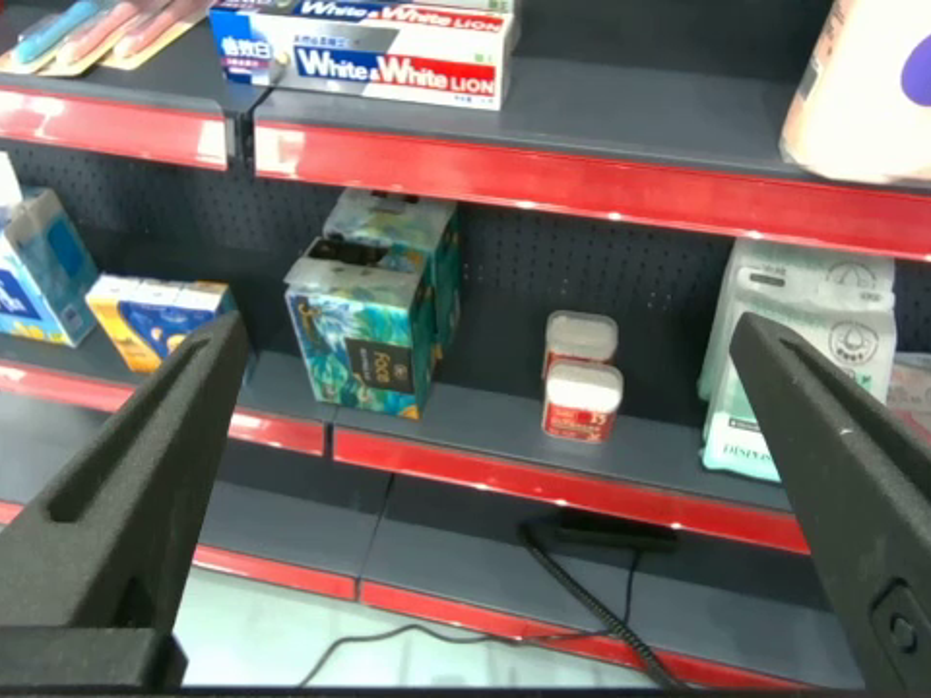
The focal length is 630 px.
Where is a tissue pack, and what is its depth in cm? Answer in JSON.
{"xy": [357, 289], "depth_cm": 62.0}
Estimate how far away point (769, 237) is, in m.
0.422
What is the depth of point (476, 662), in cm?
96.2
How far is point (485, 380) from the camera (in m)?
0.775
